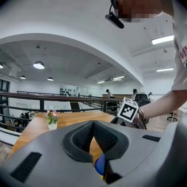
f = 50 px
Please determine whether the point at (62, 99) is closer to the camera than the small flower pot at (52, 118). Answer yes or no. No.
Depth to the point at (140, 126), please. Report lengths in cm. Approx. 18.1 centimeters.
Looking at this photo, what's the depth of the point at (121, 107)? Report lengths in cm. Approx. 19.6 centimeters.
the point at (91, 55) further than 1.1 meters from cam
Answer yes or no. Yes.
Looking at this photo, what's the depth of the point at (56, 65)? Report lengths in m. Approx. 3.468 meters.
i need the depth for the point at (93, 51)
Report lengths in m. Approx. 1.141 meters.
